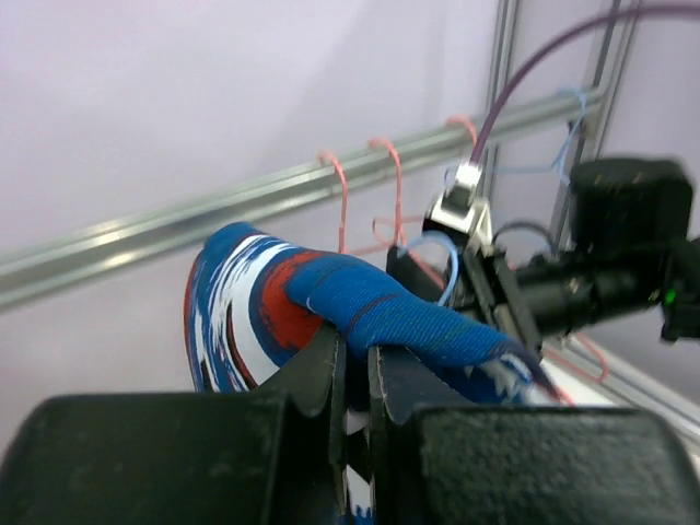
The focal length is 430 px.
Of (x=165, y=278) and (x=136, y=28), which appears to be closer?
(x=136, y=28)

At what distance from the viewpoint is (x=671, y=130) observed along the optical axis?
642 mm

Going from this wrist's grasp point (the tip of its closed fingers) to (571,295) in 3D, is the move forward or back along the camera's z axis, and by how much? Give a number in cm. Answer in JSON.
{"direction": "forward", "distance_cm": 15.5}

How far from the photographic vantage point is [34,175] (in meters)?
0.495

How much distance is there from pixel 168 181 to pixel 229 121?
0.386 ft

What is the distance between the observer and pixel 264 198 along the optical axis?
0.350m

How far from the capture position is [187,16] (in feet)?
1.677

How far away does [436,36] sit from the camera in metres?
0.735

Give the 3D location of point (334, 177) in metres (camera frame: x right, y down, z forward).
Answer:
(-0.019, -0.076, 0.381)

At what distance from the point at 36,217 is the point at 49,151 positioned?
0.274ft

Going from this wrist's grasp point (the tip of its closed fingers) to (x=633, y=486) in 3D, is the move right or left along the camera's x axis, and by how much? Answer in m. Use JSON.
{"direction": "right", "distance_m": 0.019}

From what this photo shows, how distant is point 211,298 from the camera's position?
18.7 cm

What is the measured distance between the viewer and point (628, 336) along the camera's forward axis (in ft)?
2.725

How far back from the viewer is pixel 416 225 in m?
0.935

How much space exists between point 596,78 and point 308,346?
2.098 ft

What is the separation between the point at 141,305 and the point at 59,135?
0.273 m

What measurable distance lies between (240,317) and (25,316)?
57.5cm

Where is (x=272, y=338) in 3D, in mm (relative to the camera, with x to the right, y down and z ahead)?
(-29, 26, 150)

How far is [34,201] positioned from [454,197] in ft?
1.615

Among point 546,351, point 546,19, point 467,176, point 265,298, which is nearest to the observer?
point 265,298

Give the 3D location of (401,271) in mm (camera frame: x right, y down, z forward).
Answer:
(68, 13, 631)

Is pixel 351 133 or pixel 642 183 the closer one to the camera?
pixel 642 183

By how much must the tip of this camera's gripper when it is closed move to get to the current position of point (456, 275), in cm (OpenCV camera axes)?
(7.3, -1.0, 16.5)

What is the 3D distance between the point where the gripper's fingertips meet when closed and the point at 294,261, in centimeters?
3.0

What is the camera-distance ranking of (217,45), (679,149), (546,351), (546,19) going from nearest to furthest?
(217,45)
(679,149)
(546,19)
(546,351)

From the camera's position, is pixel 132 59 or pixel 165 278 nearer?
pixel 132 59

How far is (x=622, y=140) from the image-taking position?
68.5cm
